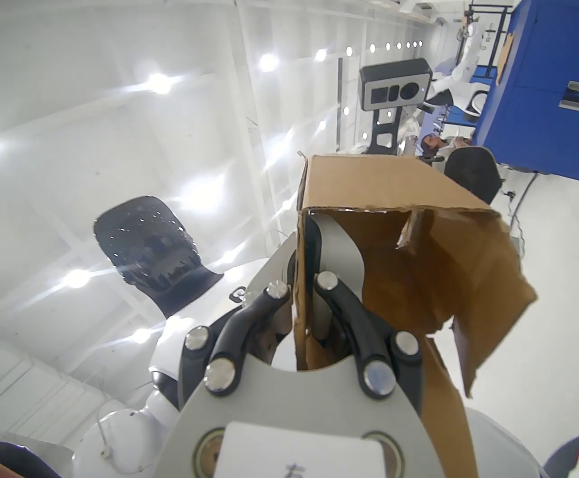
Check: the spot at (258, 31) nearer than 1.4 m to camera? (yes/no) No
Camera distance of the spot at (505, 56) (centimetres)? Close to 90.8 cm.
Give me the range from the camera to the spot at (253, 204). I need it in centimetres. Estimated at 438.6 cm.
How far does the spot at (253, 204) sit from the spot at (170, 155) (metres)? That's roughly 1.731 m.
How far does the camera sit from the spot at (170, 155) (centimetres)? The spot at (170, 155) sits about 310.9 cm away.
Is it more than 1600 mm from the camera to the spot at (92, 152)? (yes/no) Yes
